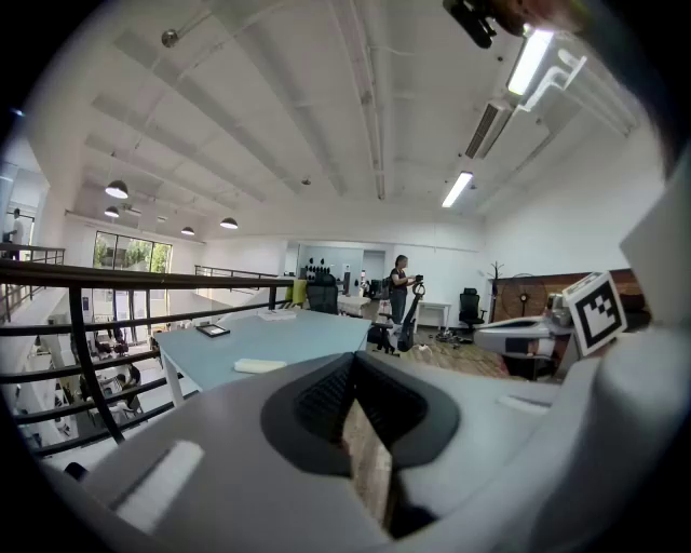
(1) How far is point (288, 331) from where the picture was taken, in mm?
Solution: 855
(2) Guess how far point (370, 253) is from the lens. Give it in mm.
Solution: 5887
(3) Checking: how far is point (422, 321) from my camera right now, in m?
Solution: 3.751
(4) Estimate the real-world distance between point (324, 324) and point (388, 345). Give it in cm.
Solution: 96.3
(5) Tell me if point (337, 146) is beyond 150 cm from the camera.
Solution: Yes.
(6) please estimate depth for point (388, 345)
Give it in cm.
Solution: 168.2
